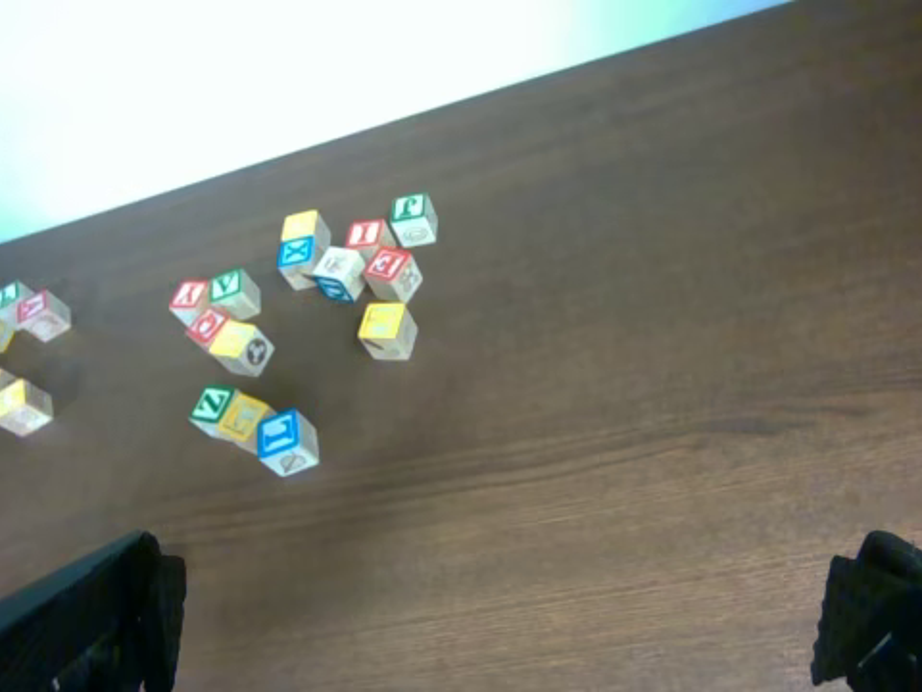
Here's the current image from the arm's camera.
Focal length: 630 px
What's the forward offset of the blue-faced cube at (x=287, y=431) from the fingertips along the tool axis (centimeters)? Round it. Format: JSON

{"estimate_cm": 28}

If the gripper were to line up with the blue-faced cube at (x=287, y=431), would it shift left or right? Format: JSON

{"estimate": "left"}

